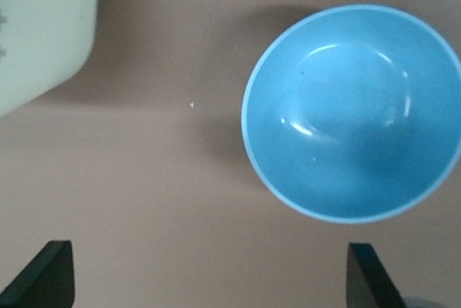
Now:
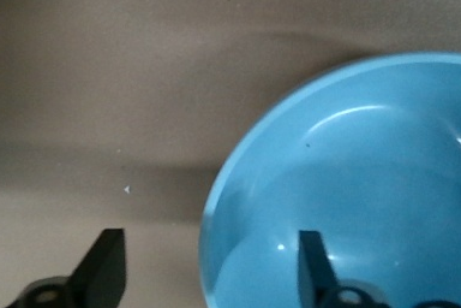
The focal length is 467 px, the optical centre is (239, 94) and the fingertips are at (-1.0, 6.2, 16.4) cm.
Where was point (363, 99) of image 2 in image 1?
[329, 39]
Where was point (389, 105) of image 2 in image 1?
[345, 43]
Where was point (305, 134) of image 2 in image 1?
[299, 63]
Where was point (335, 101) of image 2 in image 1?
[313, 39]
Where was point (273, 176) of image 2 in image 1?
[282, 90]
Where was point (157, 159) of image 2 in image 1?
[210, 84]
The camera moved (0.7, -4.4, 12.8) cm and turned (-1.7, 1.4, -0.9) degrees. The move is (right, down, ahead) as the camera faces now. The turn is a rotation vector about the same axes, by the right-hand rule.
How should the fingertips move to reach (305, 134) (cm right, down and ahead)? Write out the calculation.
Match in image 1: (299, 63)
Lens distortion: small
Corrected for the turn = (299, 63) rotated by (1.7, -1.4, 0.9) degrees = (288, 50)
Shift in y = 50 − 134 = -84 px
Pixels from centre = 50 − 94 = -44 px
Depth = (focal length × move down − pixels from centre × move ahead) ÷ shift = (467 × (-4.4) − (-44) × 12.8) ÷ (-84) = (-2054.8 − (-563.2)) ÷ (-84) = -1491.6 ÷ (-84) = 17.8 cm
Right of the camera = (x − centre x) × depth ÷ focal length = (305 − 239) × 17.8 ÷ 467 = 2.5 cm
Down from the camera = (y − centre y) × depth ÷ focal length = (134 − 94) × 17.8 ÷ 467 = 1.5 cm
From the fingertips = (right, down, depth) − fingertips = (2.5, 1.5, 17.8) − (-1.0, 6.2, 16.4) = (3.5, -4.7, 1.4) cm
Is that point where the fingertips would close? no
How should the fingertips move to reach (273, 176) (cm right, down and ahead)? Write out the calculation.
Match in image 1: (282, 90)
Lens distortion: small
Corrected for the turn = (282, 90) rotated by (1.7, -1.4, 0.9) degrees = (271, 77)
Shift in y = 77 − 176 = -99 px
Pixels from centre = 77 − 94 = -17 px
Depth = (focal length × move down − pixels from centre × move ahead) ÷ shift = (467 × (-4.4) − (-17) × 12.8) ÷ (-99) = (-2054.8 − (-217.6)) ÷ (-99) = -1837.2 ÷ (-99) = 18.6 cm
Right of the camera = (x − centre x) × depth ÷ focal length = (273 − 239) × 18.6 ÷ 467 = 1.4 cm
Down from the camera = (y − centre y) × depth ÷ focal length = (176 − 94) × 18.6 ÷ 467 = 3.3 cm
From the fingertips = (right, down, depth) − fingertips = (1.4, 3.3, 18.6) − (-1.0, 6.2, 16.4) = (2.4, -2.9, 2.2) cm
Is that point where the fingertips would close? no
